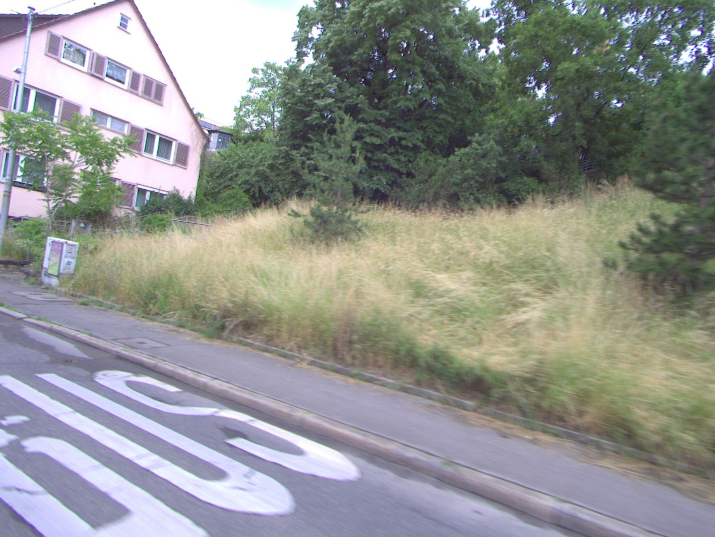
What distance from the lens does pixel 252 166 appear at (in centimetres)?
3483

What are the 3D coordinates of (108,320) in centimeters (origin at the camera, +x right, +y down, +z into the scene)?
(-508, 103, 936)

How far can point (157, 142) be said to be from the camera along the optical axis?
25545 mm

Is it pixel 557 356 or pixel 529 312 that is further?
pixel 529 312

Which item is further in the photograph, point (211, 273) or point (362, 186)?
point (362, 186)

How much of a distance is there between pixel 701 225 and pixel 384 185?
62.1 ft

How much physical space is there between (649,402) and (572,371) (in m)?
0.81

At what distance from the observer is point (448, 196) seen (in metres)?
21.9

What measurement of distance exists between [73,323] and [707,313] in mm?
11025

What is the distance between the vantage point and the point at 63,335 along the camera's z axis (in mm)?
7625

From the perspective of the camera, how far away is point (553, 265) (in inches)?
364

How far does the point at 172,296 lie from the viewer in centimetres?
985

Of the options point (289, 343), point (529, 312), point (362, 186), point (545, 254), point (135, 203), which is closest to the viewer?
point (289, 343)

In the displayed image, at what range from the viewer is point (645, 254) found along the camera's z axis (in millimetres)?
7966

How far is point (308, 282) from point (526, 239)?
5.89m

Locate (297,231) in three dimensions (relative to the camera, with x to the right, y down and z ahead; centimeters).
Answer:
(-223, -136, 1687)

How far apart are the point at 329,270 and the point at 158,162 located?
2039 centimetres

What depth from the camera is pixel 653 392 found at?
4760 millimetres

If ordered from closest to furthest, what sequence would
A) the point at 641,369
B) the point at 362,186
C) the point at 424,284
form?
the point at 641,369 < the point at 424,284 < the point at 362,186

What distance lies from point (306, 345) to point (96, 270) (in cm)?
744

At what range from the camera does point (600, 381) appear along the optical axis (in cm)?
488

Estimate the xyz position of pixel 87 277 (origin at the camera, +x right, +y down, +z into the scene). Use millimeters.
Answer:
(-6849, 220, 11686)

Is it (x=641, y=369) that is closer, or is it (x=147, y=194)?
(x=641, y=369)
